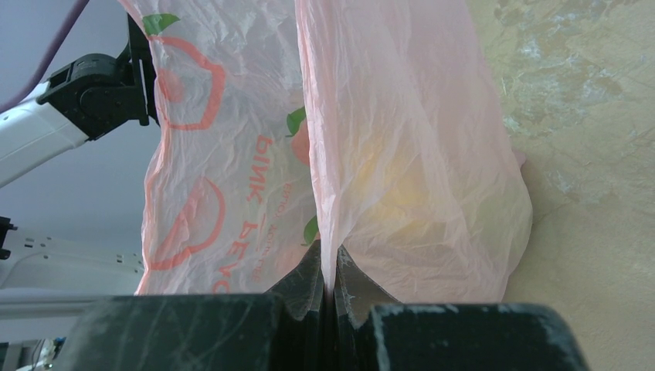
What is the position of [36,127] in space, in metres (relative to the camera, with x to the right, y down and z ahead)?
(-0.287, -0.060, 0.320)

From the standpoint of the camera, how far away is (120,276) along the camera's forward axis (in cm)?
48.4

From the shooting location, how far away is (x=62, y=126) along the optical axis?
328 mm

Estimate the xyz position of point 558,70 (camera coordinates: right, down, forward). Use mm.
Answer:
(199, -106, 295)

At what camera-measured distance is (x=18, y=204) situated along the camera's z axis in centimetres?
63.2

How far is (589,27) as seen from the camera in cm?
28.2

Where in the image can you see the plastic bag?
[402,154]

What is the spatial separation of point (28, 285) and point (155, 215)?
33.1 cm

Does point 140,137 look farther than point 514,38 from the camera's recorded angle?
Yes

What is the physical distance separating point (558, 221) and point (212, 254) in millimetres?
276

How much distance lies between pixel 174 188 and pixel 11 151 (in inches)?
8.67

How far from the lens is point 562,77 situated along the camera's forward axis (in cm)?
29.1

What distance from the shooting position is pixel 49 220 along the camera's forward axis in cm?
67.3

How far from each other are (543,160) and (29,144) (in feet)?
1.59

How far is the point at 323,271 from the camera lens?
0.10 meters

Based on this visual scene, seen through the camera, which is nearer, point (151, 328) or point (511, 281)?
point (151, 328)

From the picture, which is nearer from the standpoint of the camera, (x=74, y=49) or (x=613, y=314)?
(x=613, y=314)

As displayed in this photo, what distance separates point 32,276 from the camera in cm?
41.3
